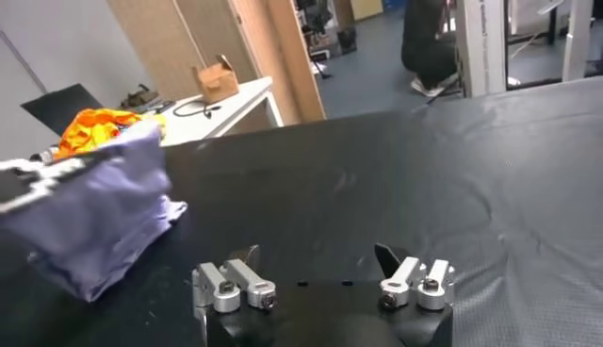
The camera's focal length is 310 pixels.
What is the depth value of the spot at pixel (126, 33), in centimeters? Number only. 228.1
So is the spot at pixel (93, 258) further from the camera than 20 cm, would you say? Yes
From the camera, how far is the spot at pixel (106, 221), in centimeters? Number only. 39.7
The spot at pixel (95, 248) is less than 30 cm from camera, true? No
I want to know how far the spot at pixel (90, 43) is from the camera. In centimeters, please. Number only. 336.6
